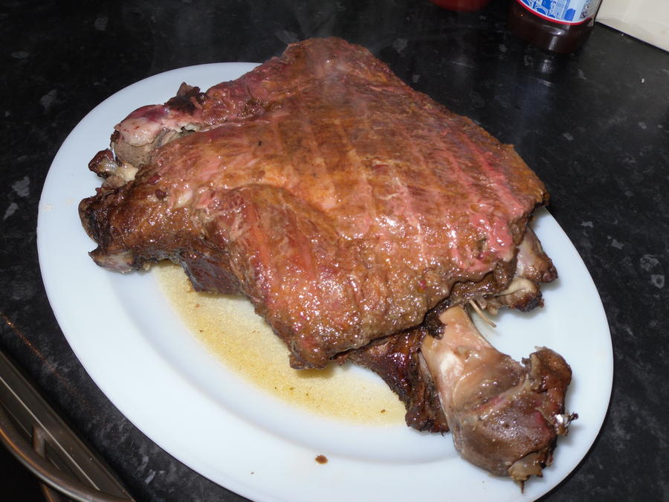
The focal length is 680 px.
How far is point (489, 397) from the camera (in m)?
0.316
